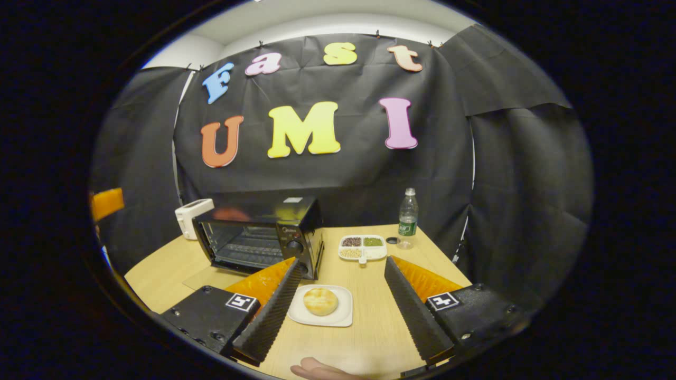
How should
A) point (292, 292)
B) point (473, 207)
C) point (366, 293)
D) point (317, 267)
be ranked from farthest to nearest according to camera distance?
point (473, 207) → point (317, 267) → point (366, 293) → point (292, 292)

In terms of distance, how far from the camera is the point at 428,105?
719mm

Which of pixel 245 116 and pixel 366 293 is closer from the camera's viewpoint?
pixel 366 293

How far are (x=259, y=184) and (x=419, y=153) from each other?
0.845 metres

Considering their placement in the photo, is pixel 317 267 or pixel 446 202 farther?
pixel 446 202

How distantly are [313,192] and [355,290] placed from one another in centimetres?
55.9

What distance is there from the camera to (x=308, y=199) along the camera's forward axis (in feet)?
1.796

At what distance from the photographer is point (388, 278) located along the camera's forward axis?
0.124 m

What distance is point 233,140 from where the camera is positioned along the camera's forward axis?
0.778 m

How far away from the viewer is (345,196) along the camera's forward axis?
0.823 meters

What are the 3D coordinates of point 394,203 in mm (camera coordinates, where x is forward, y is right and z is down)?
(822, 281, 58)

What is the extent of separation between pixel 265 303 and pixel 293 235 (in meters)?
0.289

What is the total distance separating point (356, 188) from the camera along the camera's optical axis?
2.677 feet

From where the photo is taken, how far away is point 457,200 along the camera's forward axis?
0.793 meters

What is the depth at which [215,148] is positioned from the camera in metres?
0.785

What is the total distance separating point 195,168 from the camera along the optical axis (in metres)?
0.807

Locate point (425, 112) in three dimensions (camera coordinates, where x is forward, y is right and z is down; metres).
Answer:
(0.728, 0.466, -0.500)

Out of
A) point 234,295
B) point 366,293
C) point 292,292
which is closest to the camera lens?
point 234,295

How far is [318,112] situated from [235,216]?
2.207ft

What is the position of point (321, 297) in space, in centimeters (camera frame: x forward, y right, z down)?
(29.5, -3.7, 25.1)

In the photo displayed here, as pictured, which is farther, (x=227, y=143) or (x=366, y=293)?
(x=227, y=143)

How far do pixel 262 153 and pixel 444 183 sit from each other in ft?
3.229

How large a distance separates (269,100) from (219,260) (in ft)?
2.931
